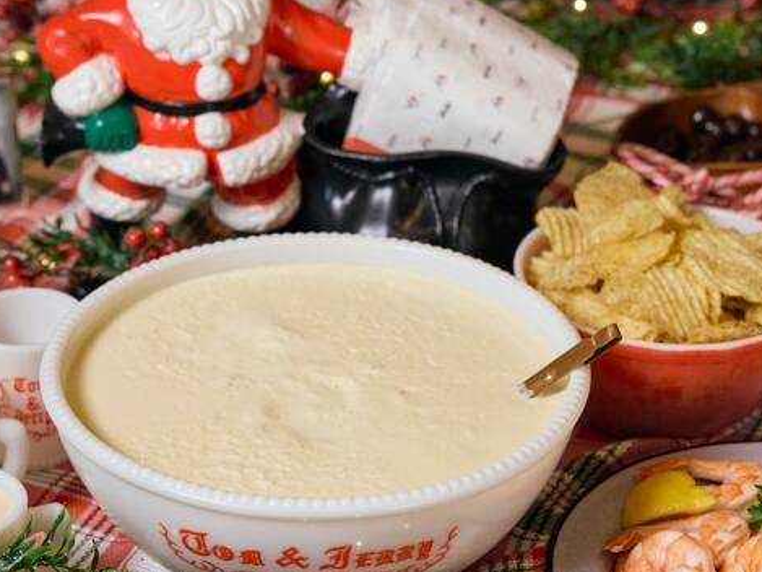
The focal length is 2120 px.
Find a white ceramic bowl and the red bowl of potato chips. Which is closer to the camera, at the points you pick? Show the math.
White ceramic bowl: pixel (314, 527), depth ≈ 107.5 cm
Red bowl of potato chips: pixel (678, 312), depth ≈ 126.8 cm
Compare the depths: 107.5 < 126.8
Closer: white ceramic bowl
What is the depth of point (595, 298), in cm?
129.3
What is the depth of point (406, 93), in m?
1.37
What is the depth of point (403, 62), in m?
1.36
